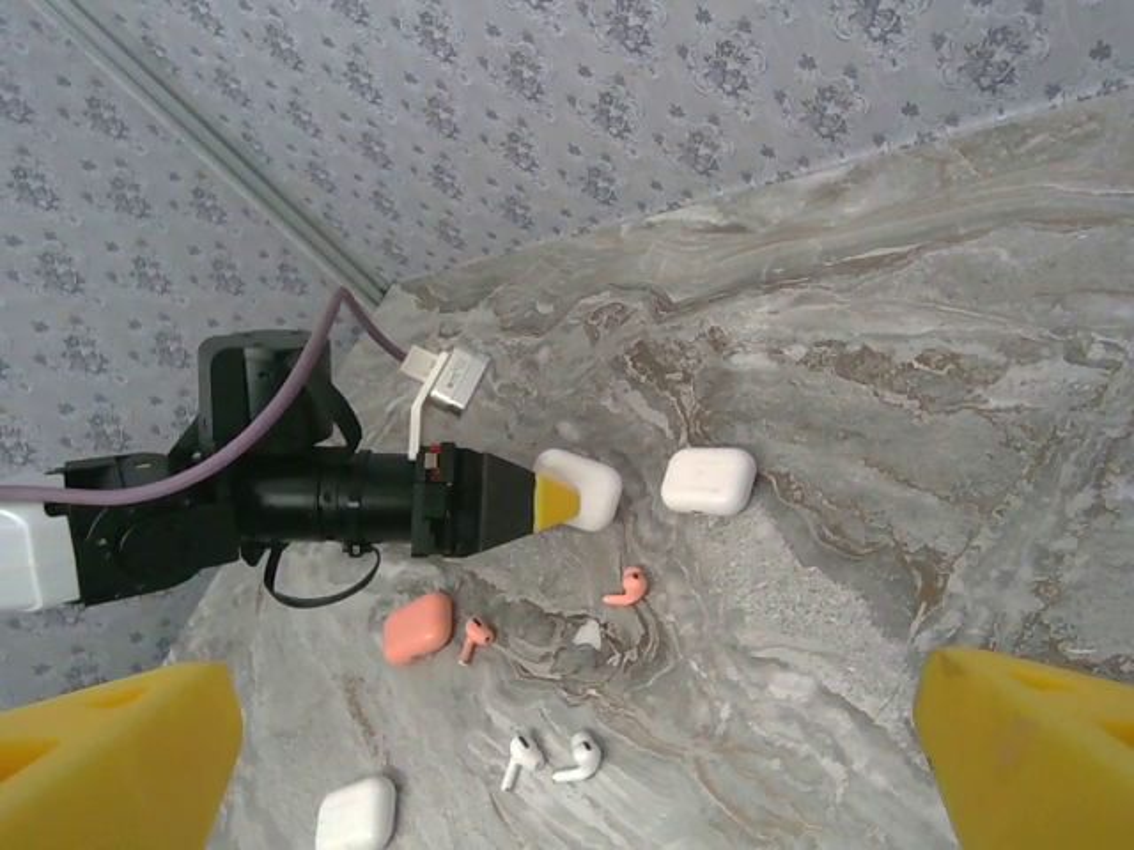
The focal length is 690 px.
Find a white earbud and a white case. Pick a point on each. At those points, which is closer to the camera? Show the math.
White earbud: pixel (589, 757), depth ≈ 37.7 cm
White case: pixel (706, 479), depth ≈ 43.0 cm
Comparison: 37.7 < 43.0
Closer: white earbud
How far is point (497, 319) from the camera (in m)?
0.733
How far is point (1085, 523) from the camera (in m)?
0.315
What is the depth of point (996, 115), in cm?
48.7
